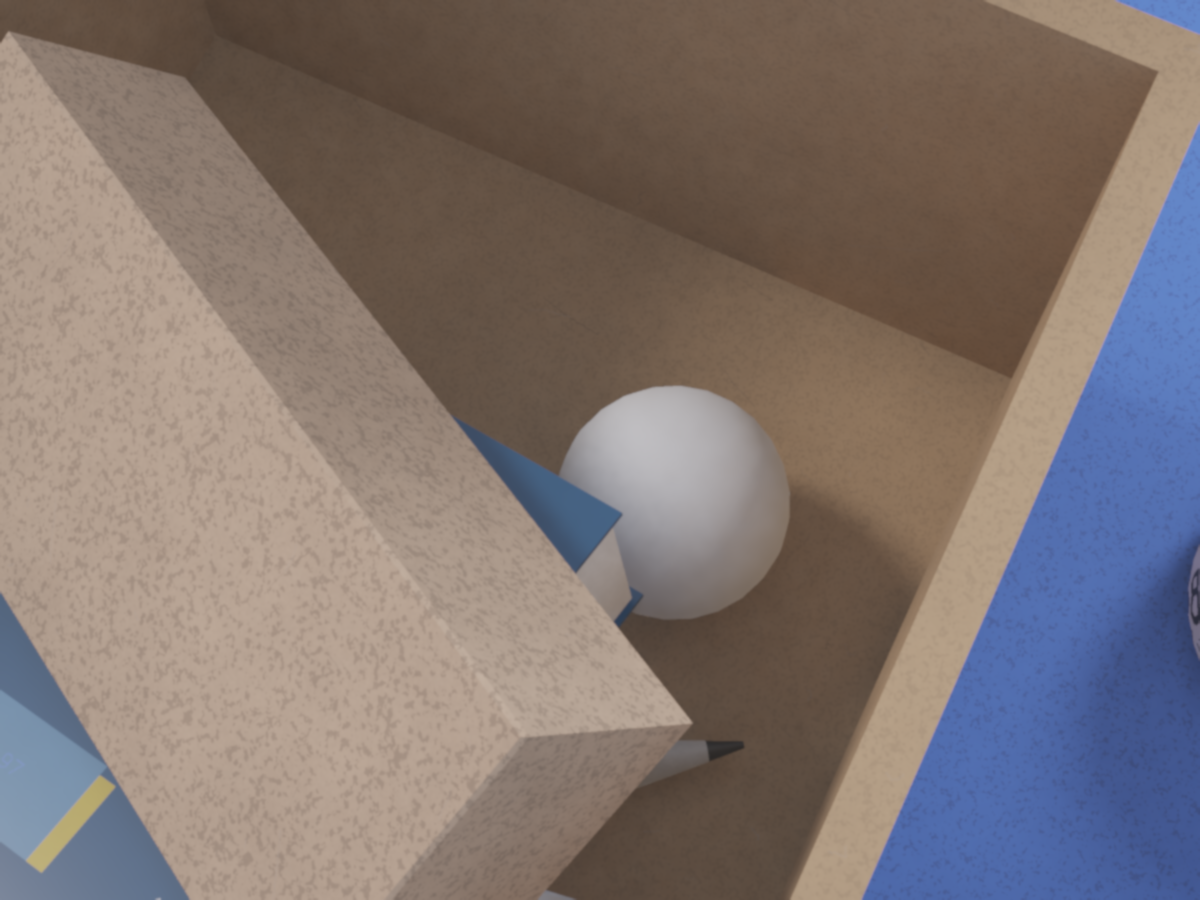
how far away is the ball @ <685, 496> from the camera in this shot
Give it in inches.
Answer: 19.9 inches
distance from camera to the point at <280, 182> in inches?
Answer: 23.5 inches
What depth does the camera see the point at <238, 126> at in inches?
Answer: 23.7 inches
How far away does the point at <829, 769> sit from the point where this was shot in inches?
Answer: 21.4 inches
